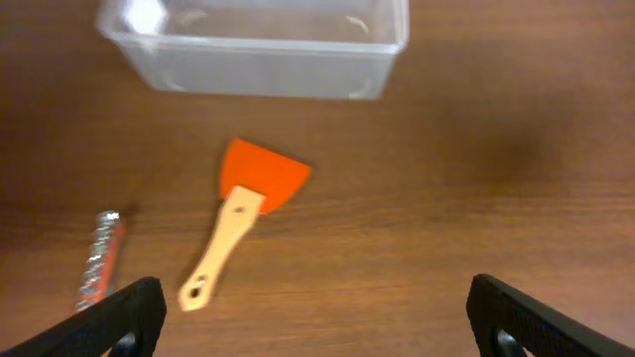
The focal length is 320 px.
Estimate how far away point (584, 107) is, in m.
0.42
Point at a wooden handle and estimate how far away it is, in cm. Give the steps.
Pixel: (239, 212)
Opposite edges: (190, 310), (250, 190)
Size in pixels = sqrt((250 - 190)^2 + (310 - 190)^2) = 134 px
Actual size ≈ 12.6 cm
Depth = focal length * actual size / size in pixels = 320 * 12.6 / 134 = 30.1 cm
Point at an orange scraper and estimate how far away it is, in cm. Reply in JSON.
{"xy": [263, 177], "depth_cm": 35.2}
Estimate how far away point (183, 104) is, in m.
0.41
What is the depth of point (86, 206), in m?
0.35
